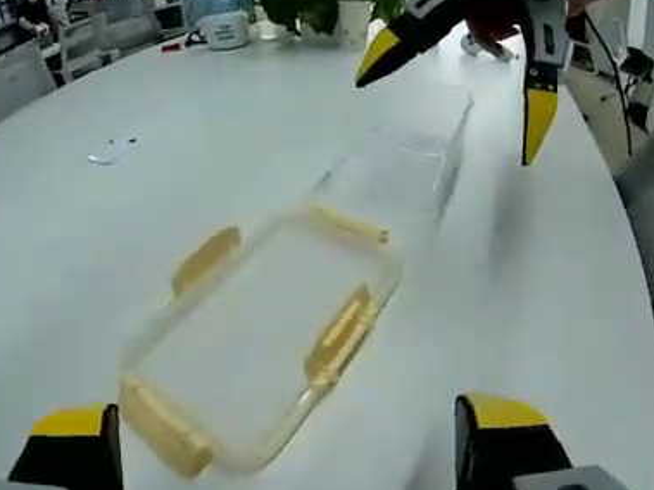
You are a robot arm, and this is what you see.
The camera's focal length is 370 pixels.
Prompt: is pixel (375, 390) further away than 10 in from cam
Yes or no?
Response: No

Prompt: For this image, determine the depth of pixel (78, 50). Tell me briefly.
Response: Approximately 74.1 in.

Prompt: What's the distance to pixel (380, 7) from the camera position? Tell me briefly.
Response: Approximately 27.0 in.

Prompt: Does pixel (138, 6) or pixel (28, 306) sit farther from the camera? Tell me briefly.
Response: Pixel (138, 6), I'd say.

Prompt: Check if pixel (232, 218) is closer to camera than pixel (377, 130). Yes or no?
Response: Yes

Prompt: need distance pixel (377, 130) to pixel (28, 306)
Tell me briefly.
Response: They're about 15.7 in apart.

